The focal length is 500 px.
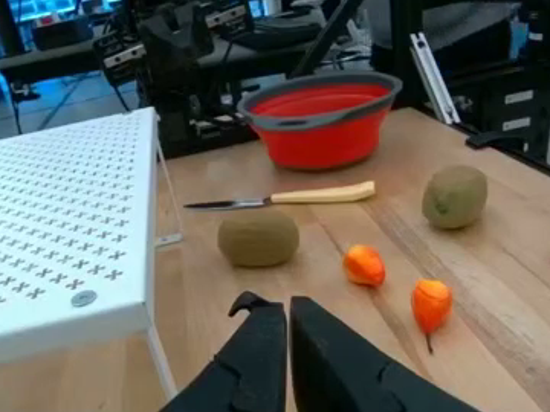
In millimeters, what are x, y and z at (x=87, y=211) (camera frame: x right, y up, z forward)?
(-99, -3, 254)

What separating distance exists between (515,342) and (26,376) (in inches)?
13.37

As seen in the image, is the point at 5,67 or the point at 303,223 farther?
the point at 5,67

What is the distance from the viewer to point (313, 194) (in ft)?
1.76

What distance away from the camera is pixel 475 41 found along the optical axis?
87.6 centimetres

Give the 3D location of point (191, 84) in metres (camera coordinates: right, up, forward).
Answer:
(-0.124, 0.178, 0.726)

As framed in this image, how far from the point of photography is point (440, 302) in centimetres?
33.0

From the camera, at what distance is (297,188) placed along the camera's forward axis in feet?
1.91

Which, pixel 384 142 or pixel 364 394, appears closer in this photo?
pixel 364 394

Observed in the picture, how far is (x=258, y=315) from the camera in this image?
95 mm

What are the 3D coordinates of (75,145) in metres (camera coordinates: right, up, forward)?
(-0.156, 0.047, 0.377)

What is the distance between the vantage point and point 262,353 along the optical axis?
7.6cm

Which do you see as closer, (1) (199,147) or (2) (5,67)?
(1) (199,147)

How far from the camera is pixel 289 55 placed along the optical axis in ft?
3.59

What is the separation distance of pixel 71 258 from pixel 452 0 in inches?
29.96

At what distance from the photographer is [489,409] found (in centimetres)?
27.5

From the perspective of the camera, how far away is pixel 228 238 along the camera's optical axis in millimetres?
434

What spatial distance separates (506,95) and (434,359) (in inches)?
25.23

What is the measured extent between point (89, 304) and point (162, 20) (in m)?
0.43

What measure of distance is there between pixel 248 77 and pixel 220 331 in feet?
2.79

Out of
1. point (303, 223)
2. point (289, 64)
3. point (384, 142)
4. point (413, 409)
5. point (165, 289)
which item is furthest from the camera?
point (289, 64)

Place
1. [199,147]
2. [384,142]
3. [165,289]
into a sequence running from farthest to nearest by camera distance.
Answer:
[199,147] > [384,142] > [165,289]

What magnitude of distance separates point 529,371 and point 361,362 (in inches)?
10.62
